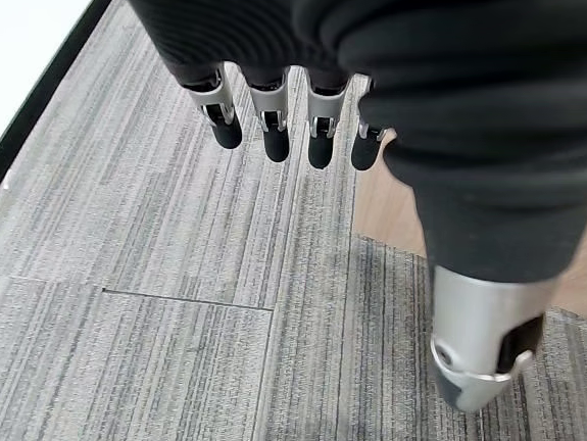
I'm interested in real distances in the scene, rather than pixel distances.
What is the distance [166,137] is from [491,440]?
77.4 cm

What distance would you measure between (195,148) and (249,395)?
19.33 inches

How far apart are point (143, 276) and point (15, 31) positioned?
0.658 meters

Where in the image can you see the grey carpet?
(167, 284)

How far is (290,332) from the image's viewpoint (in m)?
0.486

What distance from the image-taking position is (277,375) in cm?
46.1

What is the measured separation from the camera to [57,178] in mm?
693

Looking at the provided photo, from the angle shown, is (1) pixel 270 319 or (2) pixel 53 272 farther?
(2) pixel 53 272

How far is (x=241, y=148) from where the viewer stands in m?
0.674

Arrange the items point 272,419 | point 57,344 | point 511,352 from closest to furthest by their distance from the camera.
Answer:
point 511,352 → point 272,419 → point 57,344

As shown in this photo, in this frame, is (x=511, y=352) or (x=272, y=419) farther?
(x=272, y=419)

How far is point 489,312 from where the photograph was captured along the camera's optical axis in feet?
0.194

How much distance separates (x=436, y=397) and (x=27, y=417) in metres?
0.602

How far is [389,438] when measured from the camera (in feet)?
1.332

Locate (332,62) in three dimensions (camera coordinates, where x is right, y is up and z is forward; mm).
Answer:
(9, 37, 77)

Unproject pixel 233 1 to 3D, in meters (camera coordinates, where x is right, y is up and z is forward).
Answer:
(-0.012, 0.043, 0.066)

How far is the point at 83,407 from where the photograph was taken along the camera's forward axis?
1.541 ft

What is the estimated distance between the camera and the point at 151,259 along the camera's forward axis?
0.576 m
